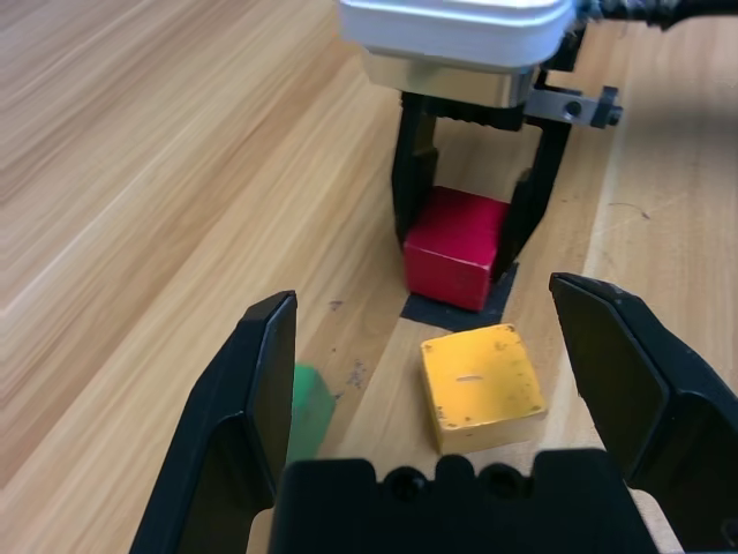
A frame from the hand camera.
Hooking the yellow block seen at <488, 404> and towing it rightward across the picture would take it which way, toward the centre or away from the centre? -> away from the centre
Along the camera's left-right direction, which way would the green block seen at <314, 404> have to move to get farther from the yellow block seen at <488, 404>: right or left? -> left
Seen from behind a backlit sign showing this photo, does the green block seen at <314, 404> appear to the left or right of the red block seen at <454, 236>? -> right
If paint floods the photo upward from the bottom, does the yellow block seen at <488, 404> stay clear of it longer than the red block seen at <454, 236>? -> no
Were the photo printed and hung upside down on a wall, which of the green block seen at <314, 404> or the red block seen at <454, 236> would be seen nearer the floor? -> the red block
